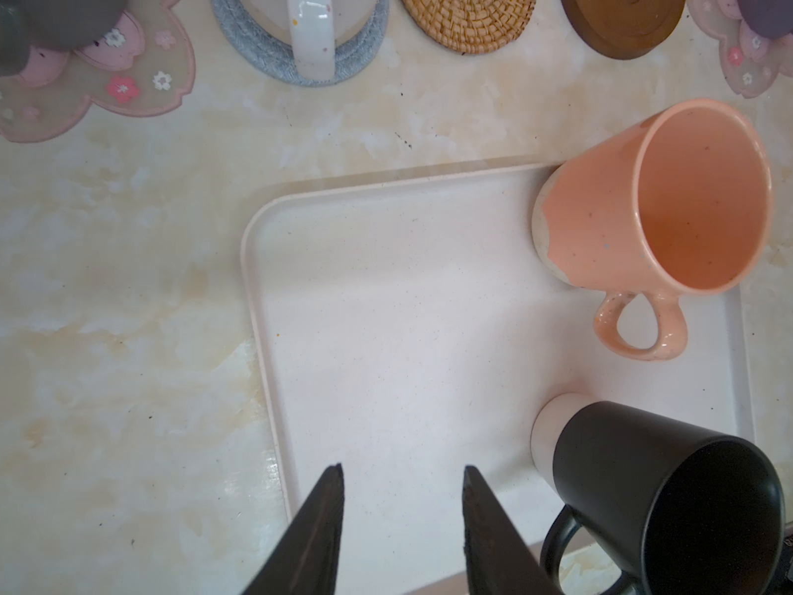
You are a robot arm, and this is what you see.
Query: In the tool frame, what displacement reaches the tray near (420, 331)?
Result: Right 1.2 cm; down 3.8 cm; forward 13.1 cm
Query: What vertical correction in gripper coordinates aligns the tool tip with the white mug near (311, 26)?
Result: Up 11.6 cm
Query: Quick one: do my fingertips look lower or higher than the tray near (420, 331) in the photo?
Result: Lower
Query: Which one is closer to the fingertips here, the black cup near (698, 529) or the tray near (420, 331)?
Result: The tray
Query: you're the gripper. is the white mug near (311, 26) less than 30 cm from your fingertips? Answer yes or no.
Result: Yes
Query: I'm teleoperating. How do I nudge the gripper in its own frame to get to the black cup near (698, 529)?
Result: Right 16.9 cm; down 11.2 cm; forward 5.0 cm
